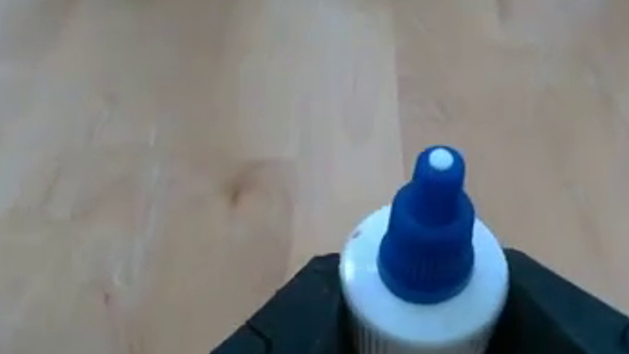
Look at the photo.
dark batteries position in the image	not found
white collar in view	yep
